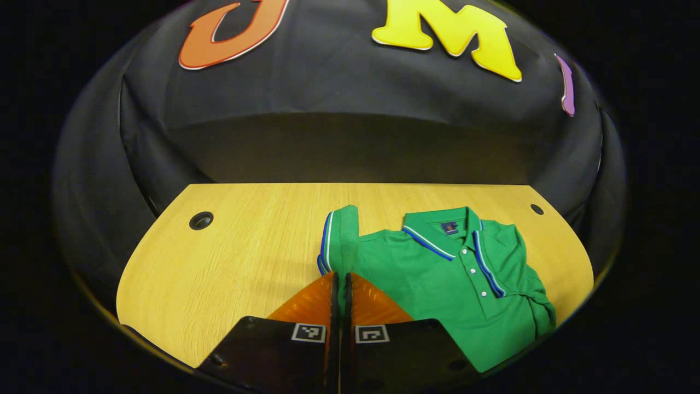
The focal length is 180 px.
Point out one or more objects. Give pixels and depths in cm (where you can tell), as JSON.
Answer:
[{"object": "wooden table", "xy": [219, 262], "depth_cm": 19.8}, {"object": "sleeve", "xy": [340, 235]}]

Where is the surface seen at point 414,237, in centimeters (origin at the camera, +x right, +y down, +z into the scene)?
(9.7, 6.4, 24.1)

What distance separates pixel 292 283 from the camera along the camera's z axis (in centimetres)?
19.2

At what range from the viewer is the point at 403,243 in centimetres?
23.7

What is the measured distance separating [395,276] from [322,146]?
251mm

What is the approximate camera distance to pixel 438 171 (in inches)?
13.31

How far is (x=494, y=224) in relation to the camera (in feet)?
0.855

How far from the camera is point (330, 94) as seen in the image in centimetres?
22.3

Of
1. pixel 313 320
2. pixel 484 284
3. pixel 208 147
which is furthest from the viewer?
pixel 208 147

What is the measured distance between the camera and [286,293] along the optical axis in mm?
180

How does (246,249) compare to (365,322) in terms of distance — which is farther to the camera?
(246,249)

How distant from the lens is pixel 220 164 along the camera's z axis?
0.935 ft

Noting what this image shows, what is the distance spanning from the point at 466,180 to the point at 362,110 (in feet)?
1.047

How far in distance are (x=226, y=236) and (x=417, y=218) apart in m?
0.327

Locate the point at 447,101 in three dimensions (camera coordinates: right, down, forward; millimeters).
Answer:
(174, -197, 227)

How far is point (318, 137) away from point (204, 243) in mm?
291

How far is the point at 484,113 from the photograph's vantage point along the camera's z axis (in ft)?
0.754

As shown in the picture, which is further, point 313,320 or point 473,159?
point 473,159
